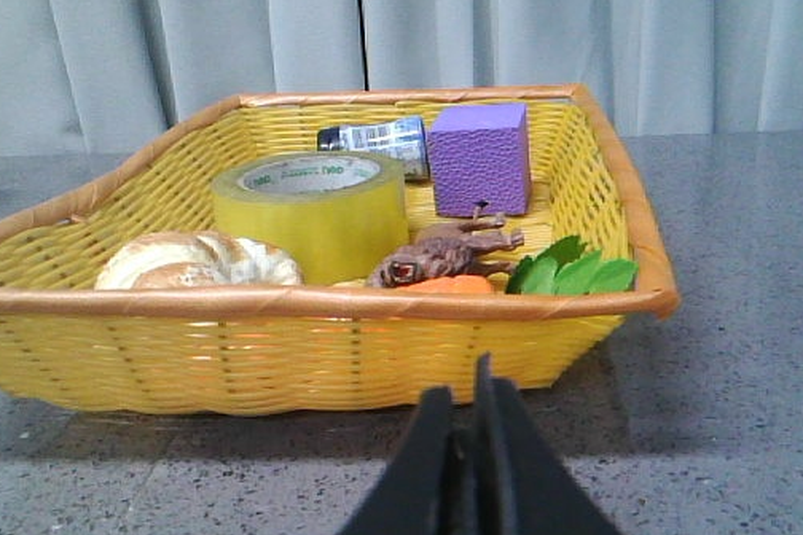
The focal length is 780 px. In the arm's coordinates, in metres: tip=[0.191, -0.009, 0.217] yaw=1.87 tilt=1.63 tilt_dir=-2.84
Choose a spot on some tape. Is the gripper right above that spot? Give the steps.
Tape: at (327, 207)
Where the gripper would land: below the picture
Offset right in the picture: about -0.078 m
Offset up in the picture: about 0.298 m
Picture right, in the arm's axes = (cos(yaw), sin(yaw)) = (cos(1.87), sin(1.87)) = (-0.295, 0.956)
Picture up, in the arm's axes = (-sin(yaw), cos(yaw)) = (-0.956, -0.295)
Move = offset right * picture right + offset up * picture up = -0.078 * (-0.295, 0.956) + 0.298 * (-0.956, -0.295) = (-0.262, -0.162) m
New position = tip + move = (0.191, -0.009) + (-0.262, -0.162) = (-0.071, -0.171) m
Distance to move = sqrt((-0.262)^2 + (-0.162)^2) = 0.308 m
Lined up (within 0.02 m)? 0.308 >= 0.02, so no
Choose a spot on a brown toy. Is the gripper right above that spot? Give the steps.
Brown toy: at (448, 247)
Where the gripper would land: below the picture
Offset right in the picture: about -0.014 m
Offset up in the picture: about 0.268 m
Picture right, in the arm's axes = (cos(yaw), sin(yaw)) = (cos(1.87), sin(1.87)) = (-0.295, 0.956)
Picture up, in the arm's axes = (-sin(yaw), cos(yaw)) = (-0.956, -0.295)
Move = offset right * picture right + offset up * picture up = -0.014 * (-0.295, 0.956) + 0.268 * (-0.956, -0.295) = (-0.252, -0.092) m
New position = tip + move = (0.191, -0.009) + (-0.252, -0.092) = (-0.061, -0.101) m
Distance to move = sqrt((-0.252)^2 + (-0.092)^2) = 0.268 m
Lined up (within 0.02 m)? 0.268 >= 0.02, so no
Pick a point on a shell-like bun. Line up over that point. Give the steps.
Shell-like bun: at (158, 260)
Where the gripper would land: below the picture
Offset right in the picture: about -0.133 m
Offset up in the picture: about 0.210 m
Picture right, in the arm's axes = (cos(yaw), sin(yaw)) = (cos(1.87), sin(1.87)) = (-0.295, 0.956)
Picture up, in the arm's axes = (-sin(yaw), cos(yaw)) = (-0.956, -0.295)
Move = offset right * picture right + offset up * picture up = -0.133 * (-0.295, 0.956) + 0.210 * (-0.956, -0.295) = (-0.162, -0.189) m
New position = tip + move = (0.191, -0.009) + (-0.162, -0.189) = (0.029, -0.198) m
Distance to move = sqrt((-0.162)^2 + (-0.189)^2) = 0.249 m
Lined up already (within 0.02 m)? 0.249 >= 0.02, so no
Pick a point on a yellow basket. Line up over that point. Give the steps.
Yellow basket: at (239, 351)
Where the gripper would land: below the picture
Offset right in the picture: about -0.082 m
Offset up in the picture: about 0.144 m
Picture right, in the arm's axes = (cos(yaw), sin(yaw)) = (cos(1.87), sin(1.87)) = (-0.295, 0.956)
Picture up, in the arm's axes = (-sin(yaw), cos(yaw)) = (-0.956, -0.295)
Move = offset right * picture right + offset up * picture up = -0.082 * (-0.295, 0.956) + 0.144 * (-0.956, -0.295) = (-0.113, -0.121) m
New position = tip + move = (0.191, -0.009) + (-0.113, -0.121) = (0.078, -0.130) m
Distance to move = sqrt((-0.113)^2 + (-0.121)^2) = 0.166 m
Lined up already (within 0.02 m)? 0.166 >= 0.02, so no
